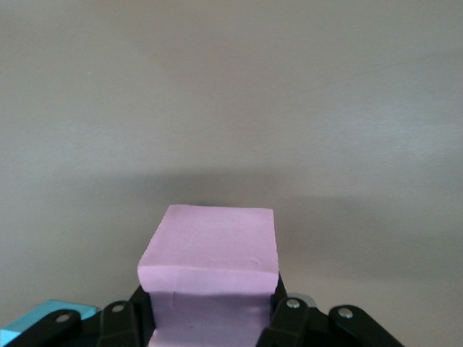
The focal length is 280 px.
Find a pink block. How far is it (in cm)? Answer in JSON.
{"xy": [207, 267], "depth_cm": 11.5}
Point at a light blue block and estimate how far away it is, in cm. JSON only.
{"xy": [51, 305], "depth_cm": 32.0}
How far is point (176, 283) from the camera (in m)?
0.117
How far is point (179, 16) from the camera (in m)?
0.280
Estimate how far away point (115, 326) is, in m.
0.099
